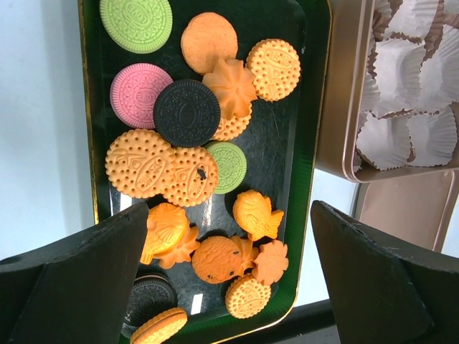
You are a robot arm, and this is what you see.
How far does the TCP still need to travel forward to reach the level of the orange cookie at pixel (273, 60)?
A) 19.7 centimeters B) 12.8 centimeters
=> B)
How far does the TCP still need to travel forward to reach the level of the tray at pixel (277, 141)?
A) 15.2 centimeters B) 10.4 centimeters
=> B)
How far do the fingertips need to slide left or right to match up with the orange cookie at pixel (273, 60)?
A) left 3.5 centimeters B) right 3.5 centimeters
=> B)
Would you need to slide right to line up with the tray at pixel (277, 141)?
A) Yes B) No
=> A)
